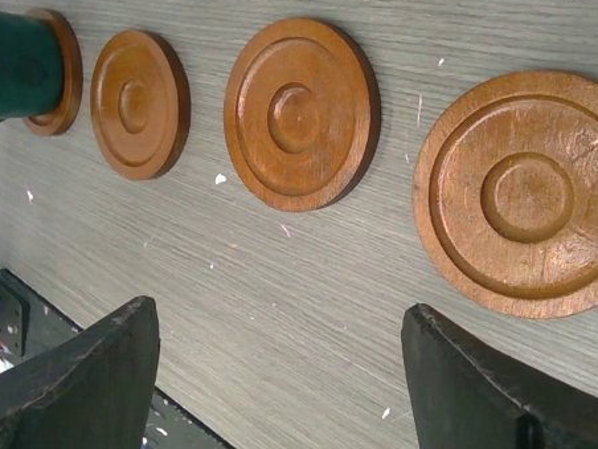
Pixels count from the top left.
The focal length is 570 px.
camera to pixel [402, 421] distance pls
The depth is 32.4 cm.
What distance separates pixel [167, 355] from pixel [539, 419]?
That's roughly 41.9 cm.
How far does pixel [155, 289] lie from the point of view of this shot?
45.8 cm or so.
